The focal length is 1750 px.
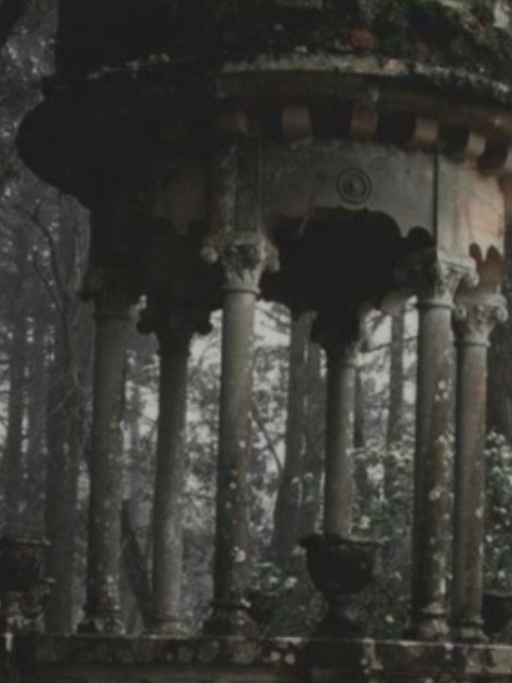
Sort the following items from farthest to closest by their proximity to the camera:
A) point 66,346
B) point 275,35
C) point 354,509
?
point 66,346 → point 354,509 → point 275,35

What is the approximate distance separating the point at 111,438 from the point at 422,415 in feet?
6.45

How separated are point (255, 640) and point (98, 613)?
2848 millimetres

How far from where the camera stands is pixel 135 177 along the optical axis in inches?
375

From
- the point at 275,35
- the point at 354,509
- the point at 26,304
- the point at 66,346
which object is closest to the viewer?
the point at 275,35

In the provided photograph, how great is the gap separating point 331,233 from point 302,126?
7.05 ft

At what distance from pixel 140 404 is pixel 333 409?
24382 mm

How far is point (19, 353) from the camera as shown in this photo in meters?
32.2

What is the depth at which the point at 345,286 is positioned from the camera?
1151cm

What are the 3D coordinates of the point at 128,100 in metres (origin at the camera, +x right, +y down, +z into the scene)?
(-0.67, -1.26, 9.18)

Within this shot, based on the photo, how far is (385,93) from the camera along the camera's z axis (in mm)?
8891

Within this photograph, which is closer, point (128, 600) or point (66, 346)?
point (66, 346)

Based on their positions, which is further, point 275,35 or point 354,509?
point 354,509

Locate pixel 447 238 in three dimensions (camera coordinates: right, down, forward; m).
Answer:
(1.02, -0.55, 9.28)

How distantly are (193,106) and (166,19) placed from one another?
54 cm

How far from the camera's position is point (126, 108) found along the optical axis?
364 inches

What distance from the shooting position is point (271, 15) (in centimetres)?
895

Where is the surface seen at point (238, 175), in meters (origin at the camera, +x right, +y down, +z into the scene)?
(-0.09, -0.86, 9.05)

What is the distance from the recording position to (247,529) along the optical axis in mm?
9038

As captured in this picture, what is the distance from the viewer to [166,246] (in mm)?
10497

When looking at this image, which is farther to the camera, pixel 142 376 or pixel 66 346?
pixel 142 376

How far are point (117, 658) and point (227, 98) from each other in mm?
2978

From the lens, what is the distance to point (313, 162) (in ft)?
29.9
